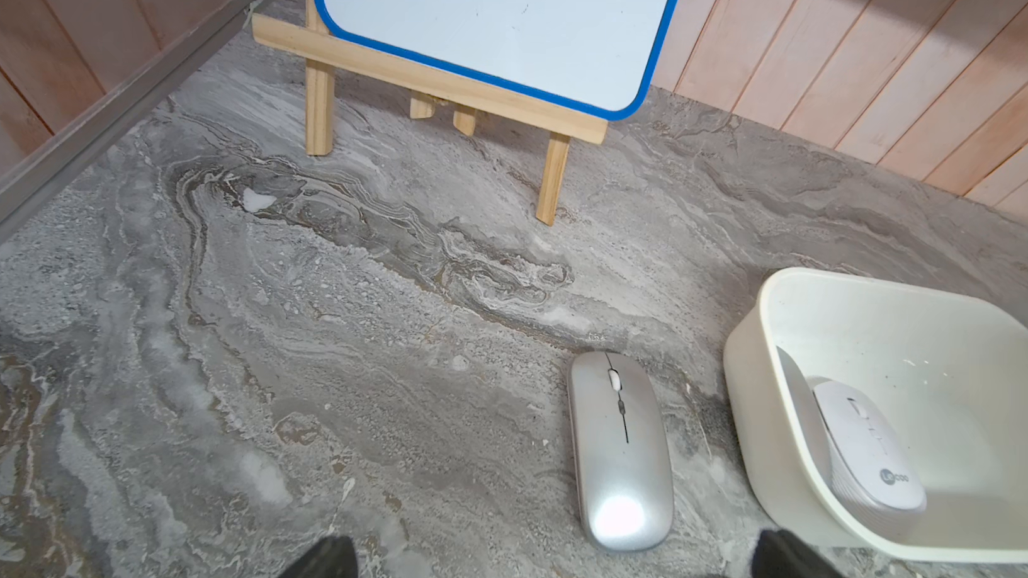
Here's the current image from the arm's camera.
please estimate depth for the loose silver mouse
Report lengths in centimetres. Leave out the unit. 23.4
Can I get the width of the loose silver mouse in centimetres? Leave out the unit. 5.4
